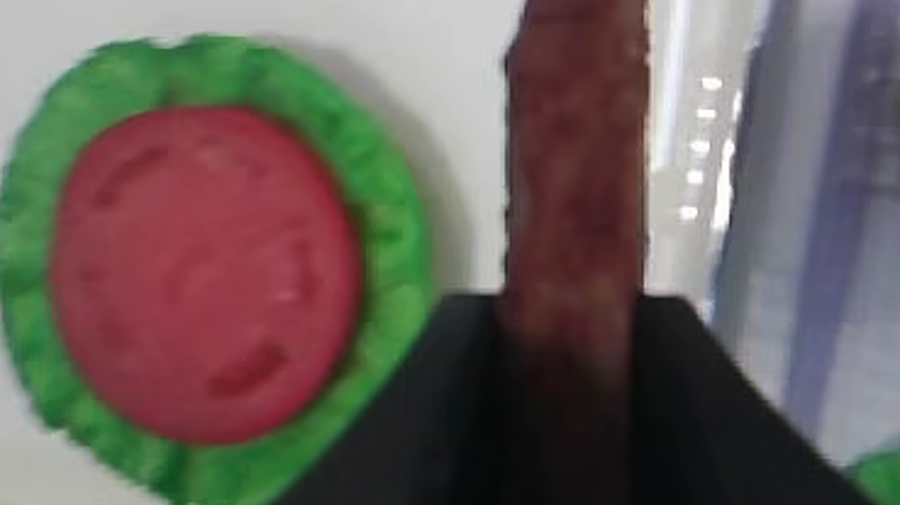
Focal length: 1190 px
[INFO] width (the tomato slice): 80 mm
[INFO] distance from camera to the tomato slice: 288 mm
